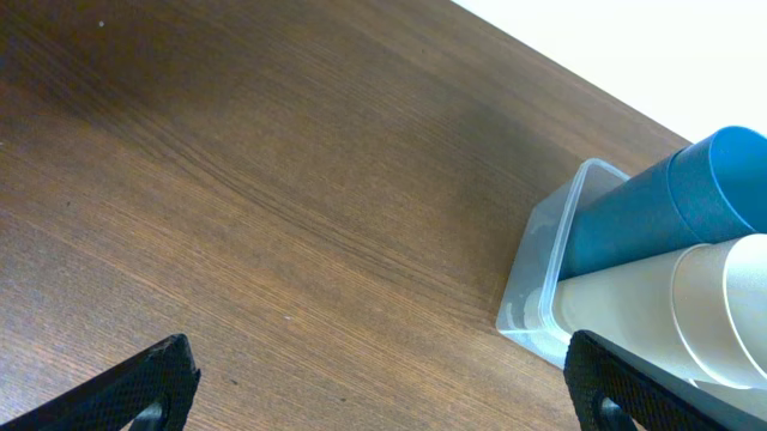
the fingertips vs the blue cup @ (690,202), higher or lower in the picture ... lower
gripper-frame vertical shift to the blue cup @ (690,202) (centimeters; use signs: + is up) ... -3.7
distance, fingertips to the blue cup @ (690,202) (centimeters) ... 27.7
